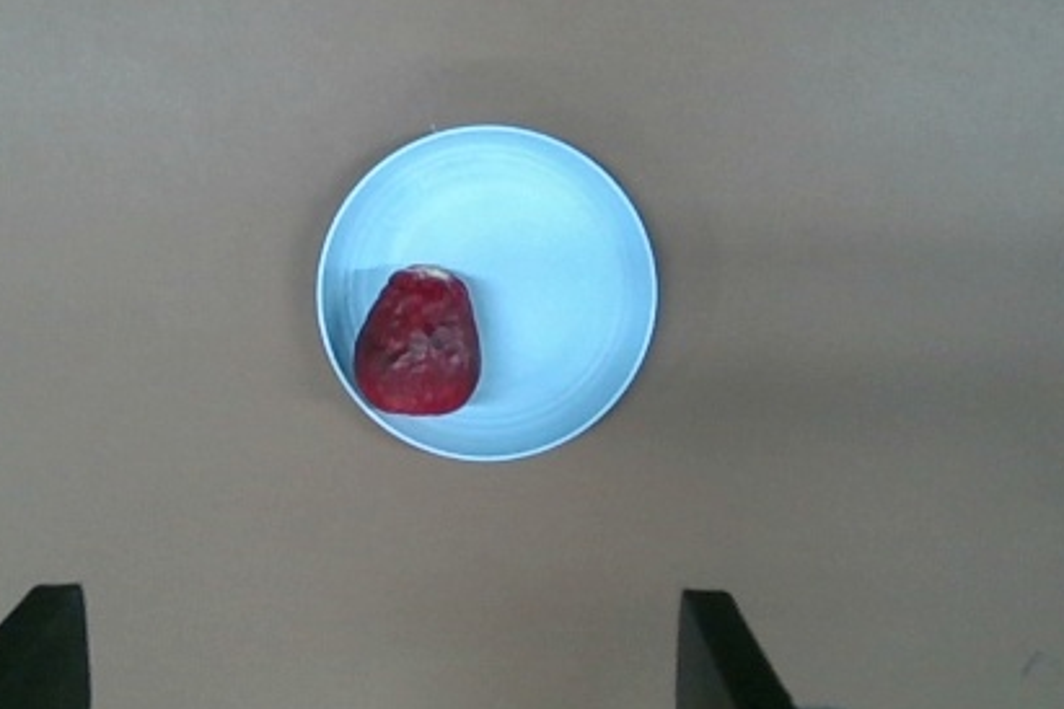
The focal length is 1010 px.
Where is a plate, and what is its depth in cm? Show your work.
Position in the image: (557, 270)
Edge pixels: (486, 125), (486, 459)
Size in pixels = 459 - 125 = 334 px
Physical size ≈ 19.9 cm
Depth = focal length · physical size / size in pixels = 1010 · 19.9 / 334 = 60.2 cm
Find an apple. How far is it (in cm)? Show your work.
Position in the image: (418, 340)
Edge pixels: (416, 267), (416, 415)
Size in pixels = 415 - 267 = 148 px
Physical size ≈ 8.3 cm
Depth = focal length · physical size / size in pixels = 1010 · 8.3 / 148 = 56.6 cm
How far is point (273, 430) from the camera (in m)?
0.625
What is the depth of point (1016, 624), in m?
0.646
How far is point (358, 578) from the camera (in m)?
0.638
